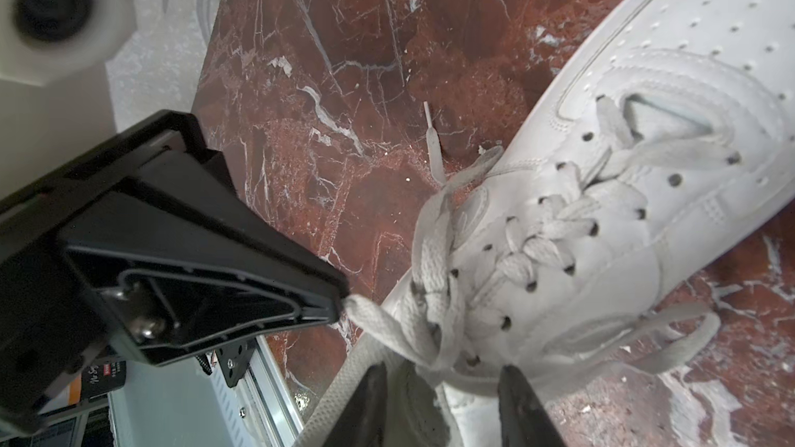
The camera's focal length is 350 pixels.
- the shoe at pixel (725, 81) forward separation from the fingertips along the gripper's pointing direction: 4.1 centimeters
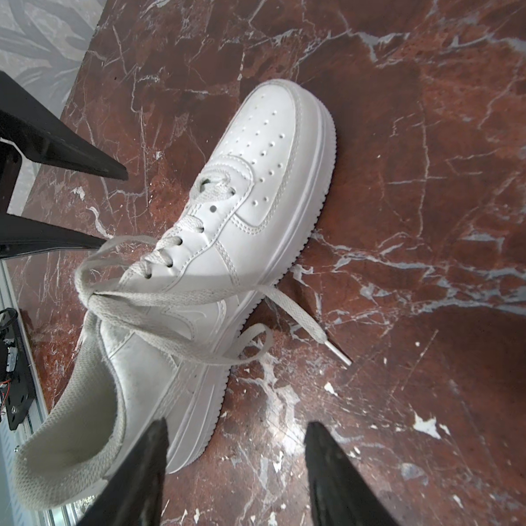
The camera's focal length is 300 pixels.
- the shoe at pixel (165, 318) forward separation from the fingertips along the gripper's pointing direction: 7.3 centimeters
